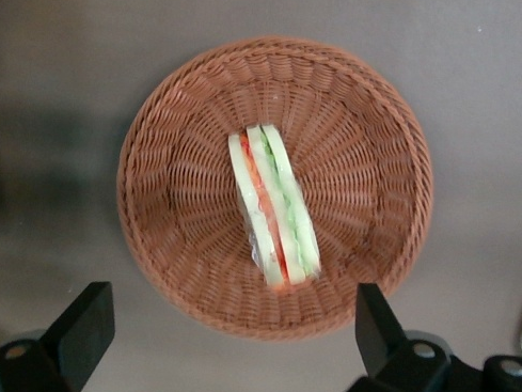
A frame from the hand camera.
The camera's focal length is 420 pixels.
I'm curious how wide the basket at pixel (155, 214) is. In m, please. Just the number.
0.288

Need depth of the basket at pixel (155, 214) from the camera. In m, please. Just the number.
0.416

